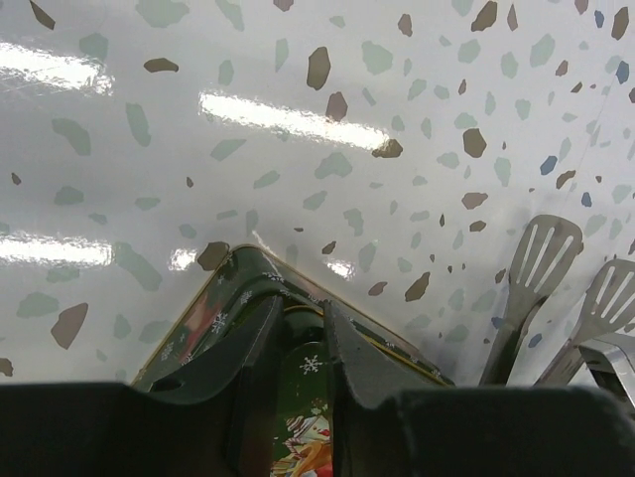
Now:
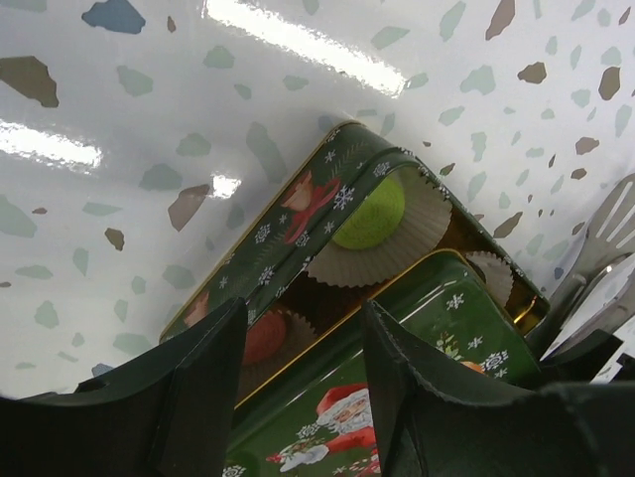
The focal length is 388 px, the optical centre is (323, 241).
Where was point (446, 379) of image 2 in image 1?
on the gripper
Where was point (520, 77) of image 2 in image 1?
[375, 155]
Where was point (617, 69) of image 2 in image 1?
[476, 129]
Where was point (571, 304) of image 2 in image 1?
[509, 355]
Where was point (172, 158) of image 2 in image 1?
[44, 286]
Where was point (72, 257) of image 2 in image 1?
out of view
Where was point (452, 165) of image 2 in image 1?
[334, 243]
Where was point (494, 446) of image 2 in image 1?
on the gripper
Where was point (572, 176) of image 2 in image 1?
[472, 229]
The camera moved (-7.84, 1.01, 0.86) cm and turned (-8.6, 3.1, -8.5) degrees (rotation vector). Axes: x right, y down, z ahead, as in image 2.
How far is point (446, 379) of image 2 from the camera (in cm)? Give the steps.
Same point in image 1: it moves with the camera, so can't triangulate
Depth by eye ~ 7.5 cm
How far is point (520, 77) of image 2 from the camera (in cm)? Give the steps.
Same point in image 1: (375, 155)
Lens distortion: small
Without the rotation = (375, 155) rotated by (8.6, -3.1, 8.5) degrees = (373, 100)
Shift in x = 373 - 520 = -147 px
Pixels from centre = 373 - 323 = 50 px
Depth = (focal length * move right - pixels from centre * move ahead) / shift = (388 * (-7.84) - 50 * 0.86) / (-147) = (-3041.92 - 43) / (-147) = -3084.92 / (-147) = 21.0 cm
